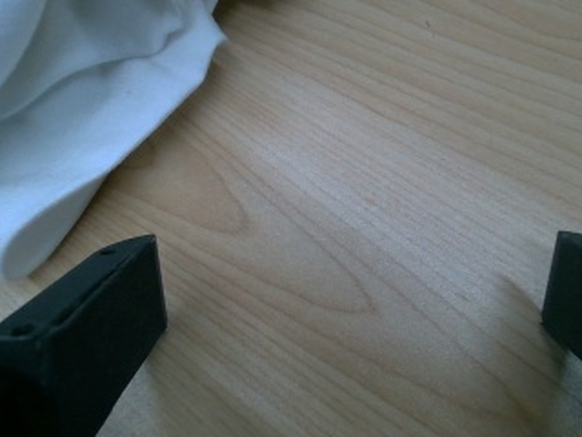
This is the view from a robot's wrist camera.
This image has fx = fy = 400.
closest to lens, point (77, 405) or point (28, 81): point (77, 405)
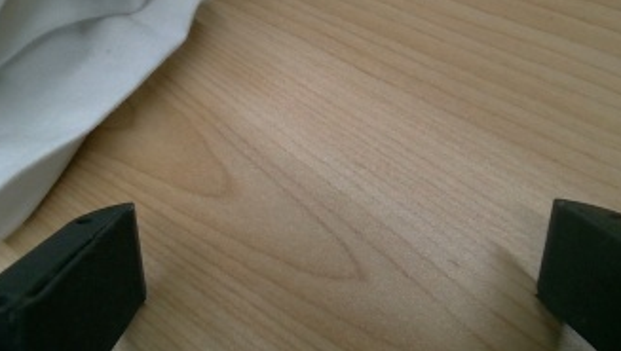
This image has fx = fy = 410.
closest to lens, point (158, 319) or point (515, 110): point (158, 319)
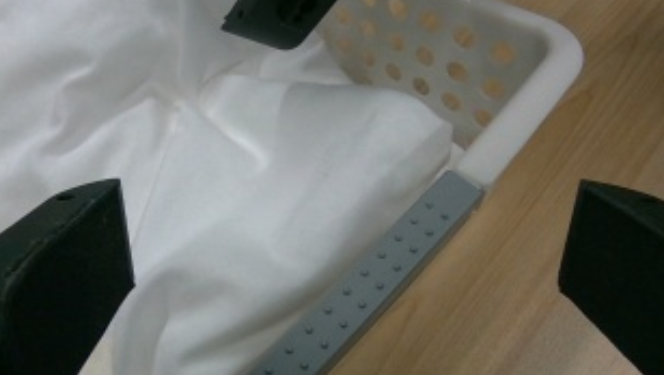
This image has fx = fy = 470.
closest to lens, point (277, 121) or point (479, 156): point (479, 156)
